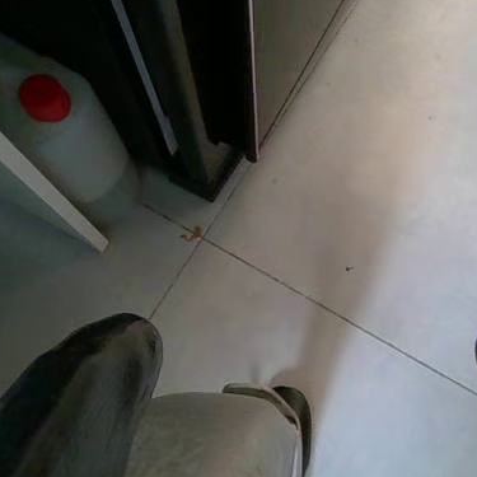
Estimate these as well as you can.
**Quick one: is the red cap seen at (45,118) under 2cm wide? Reply YES or NO.**
NO

